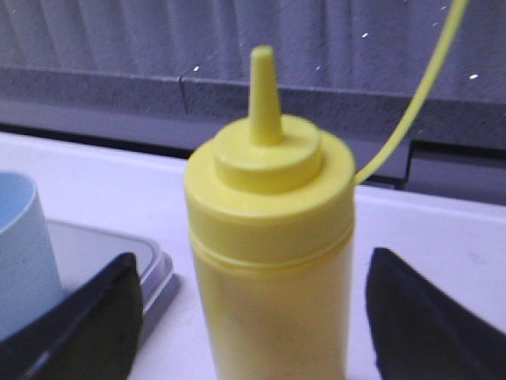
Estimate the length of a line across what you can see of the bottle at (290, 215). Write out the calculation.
True size ~ 5.9 cm
Edges: (188, 215), (352, 215)
Apparent size = 352 - 188 = 164 px
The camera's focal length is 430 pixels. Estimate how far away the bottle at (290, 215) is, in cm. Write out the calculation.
Distance = focal length * true size / apparent size = 430 * 5.9 / 164 = 15.5 cm
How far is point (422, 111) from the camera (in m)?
0.355
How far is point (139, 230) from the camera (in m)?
0.391
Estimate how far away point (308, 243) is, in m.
0.144
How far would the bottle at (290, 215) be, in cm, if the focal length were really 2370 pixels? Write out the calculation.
Distance = focal length * true size / apparent size = 2370 * 5.9 / 164 = 85.3 cm
